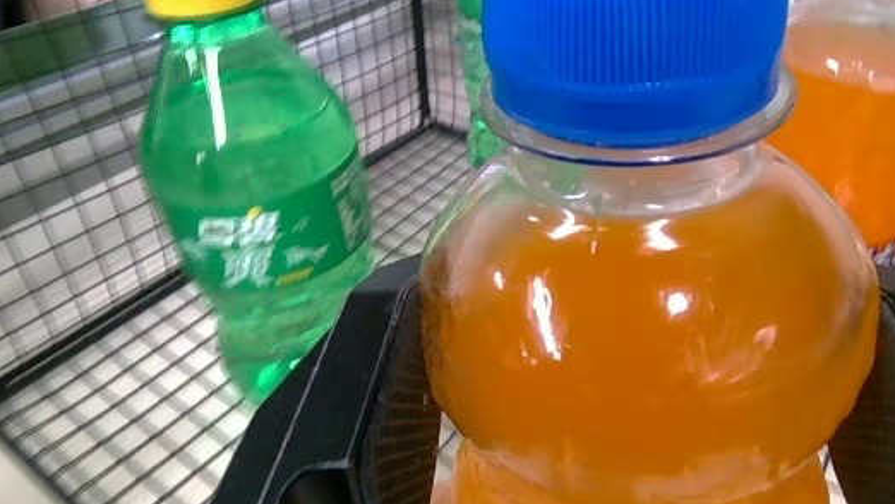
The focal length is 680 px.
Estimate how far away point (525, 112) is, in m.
0.06
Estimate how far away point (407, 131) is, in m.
0.44
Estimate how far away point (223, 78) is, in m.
0.18
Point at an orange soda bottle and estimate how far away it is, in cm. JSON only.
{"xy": [650, 335], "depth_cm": 6.6}
